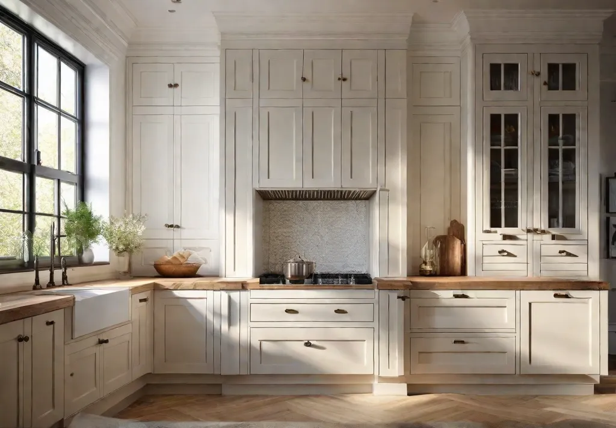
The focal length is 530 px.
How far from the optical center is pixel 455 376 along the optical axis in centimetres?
390

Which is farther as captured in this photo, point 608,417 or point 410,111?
point 410,111

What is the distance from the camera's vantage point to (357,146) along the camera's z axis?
13.6 feet

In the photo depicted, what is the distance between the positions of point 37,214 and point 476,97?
3344 millimetres

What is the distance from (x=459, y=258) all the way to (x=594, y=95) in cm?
166

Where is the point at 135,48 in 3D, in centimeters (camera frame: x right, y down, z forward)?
(-145, -139, 442)

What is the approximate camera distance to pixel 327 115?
164 inches

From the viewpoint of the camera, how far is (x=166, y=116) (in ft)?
14.6

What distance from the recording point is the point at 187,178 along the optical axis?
444 centimetres

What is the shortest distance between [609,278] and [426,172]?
1937 mm

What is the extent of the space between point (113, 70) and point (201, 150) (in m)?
0.93

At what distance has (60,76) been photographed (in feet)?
12.6

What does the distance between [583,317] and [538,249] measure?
1.97 feet

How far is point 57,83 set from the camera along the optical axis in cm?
380

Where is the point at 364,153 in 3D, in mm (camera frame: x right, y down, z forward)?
(444, -477, 4148)

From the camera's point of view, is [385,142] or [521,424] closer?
[521,424]

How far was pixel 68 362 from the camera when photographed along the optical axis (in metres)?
2.77

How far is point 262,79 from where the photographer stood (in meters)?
4.15

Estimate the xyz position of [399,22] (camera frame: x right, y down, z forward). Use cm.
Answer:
(72, -150, 413)

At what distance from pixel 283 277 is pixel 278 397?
2.97 feet

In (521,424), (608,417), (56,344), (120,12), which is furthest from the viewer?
(120,12)

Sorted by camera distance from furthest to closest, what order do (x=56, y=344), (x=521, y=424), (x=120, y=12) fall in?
1. (x=120, y=12)
2. (x=56, y=344)
3. (x=521, y=424)

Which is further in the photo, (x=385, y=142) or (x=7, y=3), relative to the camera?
(x=385, y=142)
